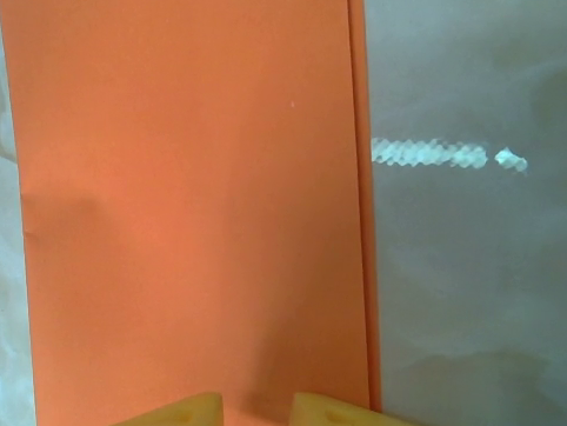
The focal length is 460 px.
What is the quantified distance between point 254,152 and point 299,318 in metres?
0.032

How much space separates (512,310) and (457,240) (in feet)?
0.042

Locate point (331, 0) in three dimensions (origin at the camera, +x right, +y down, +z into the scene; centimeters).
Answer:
(0.8, -3.4, 7.6)

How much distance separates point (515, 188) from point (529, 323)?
0.020 metres

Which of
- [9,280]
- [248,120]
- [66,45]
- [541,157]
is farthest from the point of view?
[9,280]

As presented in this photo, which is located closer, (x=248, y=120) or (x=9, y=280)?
(x=248, y=120)

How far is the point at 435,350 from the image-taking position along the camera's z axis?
0.246ft

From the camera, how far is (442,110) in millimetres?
70

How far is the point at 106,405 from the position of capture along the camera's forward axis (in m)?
0.125

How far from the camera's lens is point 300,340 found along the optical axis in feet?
0.288

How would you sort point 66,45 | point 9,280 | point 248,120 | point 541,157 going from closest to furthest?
point 541,157, point 248,120, point 66,45, point 9,280

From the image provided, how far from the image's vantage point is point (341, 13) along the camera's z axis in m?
0.075

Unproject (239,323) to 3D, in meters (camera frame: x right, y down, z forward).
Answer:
(-0.009, 0.023, 0.095)

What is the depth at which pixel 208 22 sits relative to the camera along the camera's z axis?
0.290 ft

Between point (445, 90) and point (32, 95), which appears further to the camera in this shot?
point (32, 95)

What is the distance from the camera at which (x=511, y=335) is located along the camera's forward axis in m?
0.069

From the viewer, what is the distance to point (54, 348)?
135 millimetres

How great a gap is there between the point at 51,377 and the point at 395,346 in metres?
0.114

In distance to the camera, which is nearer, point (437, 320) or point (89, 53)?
point (437, 320)

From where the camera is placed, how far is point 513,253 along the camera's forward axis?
0.068 m

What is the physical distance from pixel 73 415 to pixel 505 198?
0.439 feet

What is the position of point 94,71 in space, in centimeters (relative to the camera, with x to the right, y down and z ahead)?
(-4.4, -3.3, 10.7)
